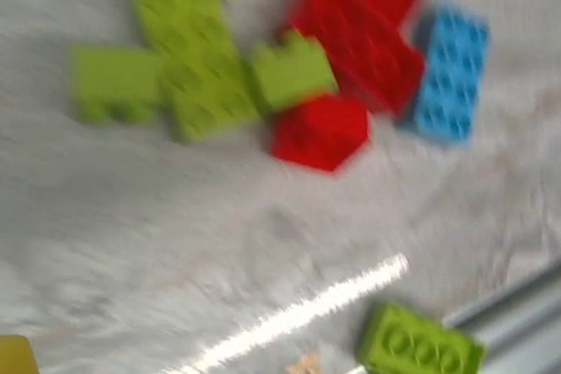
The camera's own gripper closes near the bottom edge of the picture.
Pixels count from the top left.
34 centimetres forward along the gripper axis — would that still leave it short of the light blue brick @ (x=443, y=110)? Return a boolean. false
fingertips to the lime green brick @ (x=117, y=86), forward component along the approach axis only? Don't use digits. eleven centimetres
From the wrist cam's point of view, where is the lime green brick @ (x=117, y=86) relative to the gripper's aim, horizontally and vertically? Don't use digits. left six centimetres, then up two centimetres
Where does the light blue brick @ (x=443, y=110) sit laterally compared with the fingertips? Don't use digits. right seven centimetres
